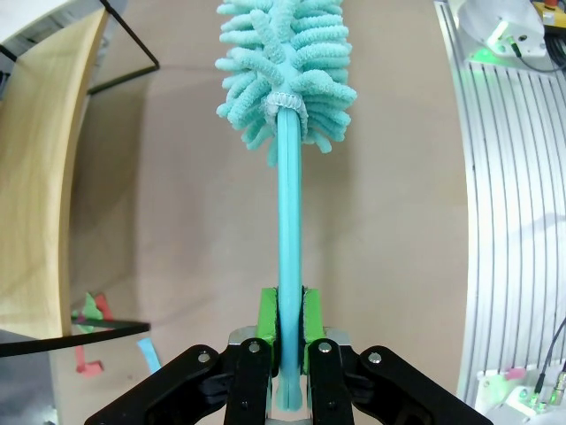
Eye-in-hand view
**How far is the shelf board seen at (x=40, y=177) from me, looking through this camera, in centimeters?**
Estimated at 26.5 centimeters.

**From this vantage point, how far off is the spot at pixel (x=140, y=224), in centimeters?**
I'd say 41.4 centimeters.

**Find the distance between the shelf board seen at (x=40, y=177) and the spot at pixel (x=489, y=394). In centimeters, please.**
70.3 centimeters or so.

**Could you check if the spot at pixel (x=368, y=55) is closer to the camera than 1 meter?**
Yes.

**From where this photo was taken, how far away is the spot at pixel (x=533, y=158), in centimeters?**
Roughly 47.5 centimeters from the viewpoint.

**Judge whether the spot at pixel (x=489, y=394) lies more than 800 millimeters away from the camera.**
No.

